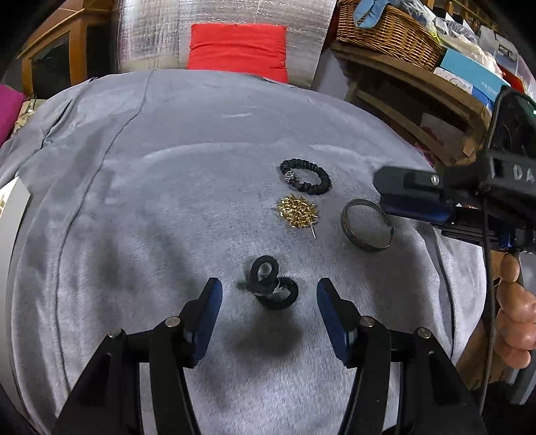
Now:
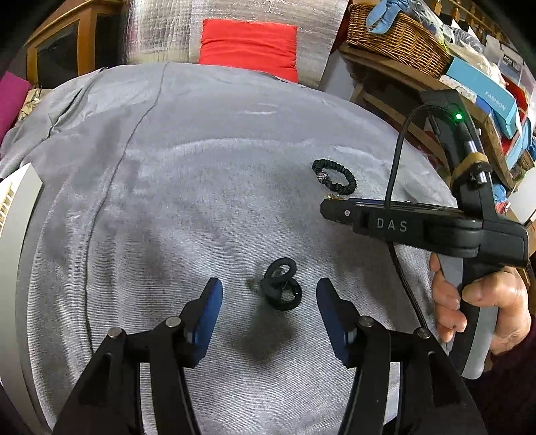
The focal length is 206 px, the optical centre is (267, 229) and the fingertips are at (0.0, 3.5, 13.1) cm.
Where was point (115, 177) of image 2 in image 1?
[90, 188]
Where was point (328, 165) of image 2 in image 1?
[299, 164]
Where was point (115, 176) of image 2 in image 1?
[90, 186]
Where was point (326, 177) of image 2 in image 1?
[293, 177]
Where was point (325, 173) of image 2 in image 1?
[292, 172]
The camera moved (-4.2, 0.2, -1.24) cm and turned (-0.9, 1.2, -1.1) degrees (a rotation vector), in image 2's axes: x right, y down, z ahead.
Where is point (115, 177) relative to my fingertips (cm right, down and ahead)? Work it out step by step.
Same point in image 1: (90, 188)
Lens distortion: too large to triangulate
Depth ≈ 18.5 cm
Right of the camera ≈ -17.5 cm
Down from the camera ≈ -6.0 cm
Offset = (right, down, depth) − fingertips = (-17.5, -6.0, 18.5) − (0.0, 3.5, 13.1) = (-17.5, -9.5, 5.4) cm
Between the fingers? no
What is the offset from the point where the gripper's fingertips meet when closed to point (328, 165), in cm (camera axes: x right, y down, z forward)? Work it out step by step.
Same point in image 1: (299, 164)
Lens distortion: too large to triangulate
Depth ≈ 24.7 cm
Right of the camera ≈ 7.8 cm
Down from the camera ≈ -8.2 cm
Offset = (right, down, depth) − fingertips = (7.8, -8.2, 24.7) − (0.0, 3.5, 13.1) = (7.8, -11.7, 11.6) cm
Between the fingers? no
